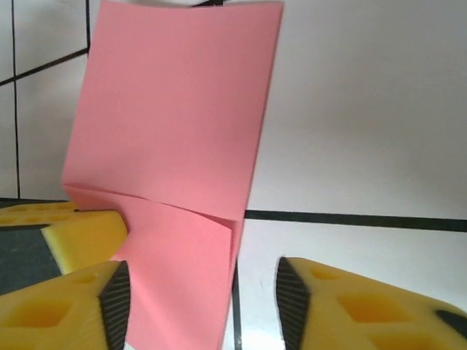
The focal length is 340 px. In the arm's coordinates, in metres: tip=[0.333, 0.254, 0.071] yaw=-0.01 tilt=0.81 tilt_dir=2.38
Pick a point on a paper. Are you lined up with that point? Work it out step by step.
Paper: pixel (167, 125)
Spot straight below the gripper: (291, 239)
Error right in the picture ~ -0.063 m
Error up in the picture ~ 0.051 m
Picture right, in the arm's axes = (cos(yaw), sin(yaw)) = (cos(-0.01), sin(-0.01)) = (1.000, -0.010)
Picture up, in the arm's axes = (-sin(yaw), cos(yaw)) = (0.010, 1.000)
Move = error right * picture right + error up * picture up = -0.063 * (1.000, -0.010) + 0.051 * (0.010, 1.000) = (-0.062, 0.052) m
New position = tip + move = (0.333, 0.254) + (-0.062, 0.052) = (0.271, 0.306) m
Length of the move = sqrt((-0.062)**2 + 0.052**2) = 0.081 m
Lined up (within 0.02 m)? 0.081 >= 0.02, so no
